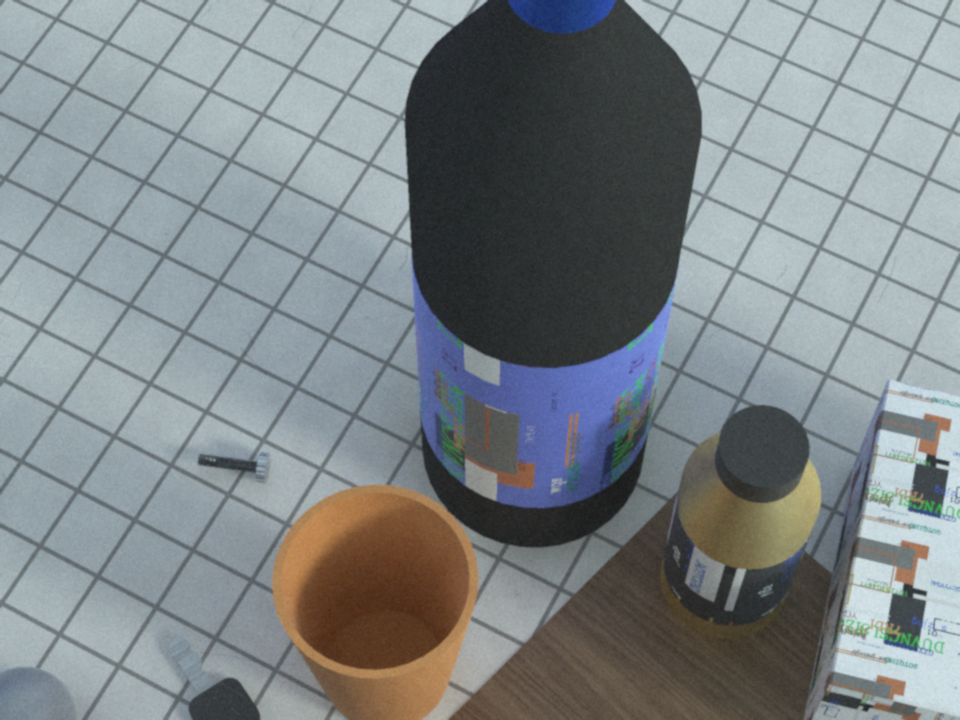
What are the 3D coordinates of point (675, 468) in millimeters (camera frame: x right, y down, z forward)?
(77, 43, 812)

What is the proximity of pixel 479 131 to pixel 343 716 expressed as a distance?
277 mm

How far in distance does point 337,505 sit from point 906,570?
0.197 metres

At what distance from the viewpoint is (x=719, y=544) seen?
704 mm

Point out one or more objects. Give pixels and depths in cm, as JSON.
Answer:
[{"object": "cup", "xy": [377, 599], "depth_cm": 77.2}]

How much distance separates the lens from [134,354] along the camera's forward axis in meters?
0.834

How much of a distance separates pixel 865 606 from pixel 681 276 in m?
0.194

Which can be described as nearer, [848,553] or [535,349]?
[535,349]

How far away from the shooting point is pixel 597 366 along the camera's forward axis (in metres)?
0.664

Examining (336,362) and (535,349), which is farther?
(336,362)

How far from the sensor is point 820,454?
32.06 inches

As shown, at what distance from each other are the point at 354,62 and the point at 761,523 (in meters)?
0.313

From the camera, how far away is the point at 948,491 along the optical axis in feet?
2.375

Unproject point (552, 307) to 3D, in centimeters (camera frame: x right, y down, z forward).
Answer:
(2.2, -1.6, 62.2)

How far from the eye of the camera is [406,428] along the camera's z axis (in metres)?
0.819

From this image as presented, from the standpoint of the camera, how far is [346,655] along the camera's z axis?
77.2cm

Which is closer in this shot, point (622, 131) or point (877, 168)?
point (622, 131)

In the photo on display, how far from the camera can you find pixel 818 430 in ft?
2.687
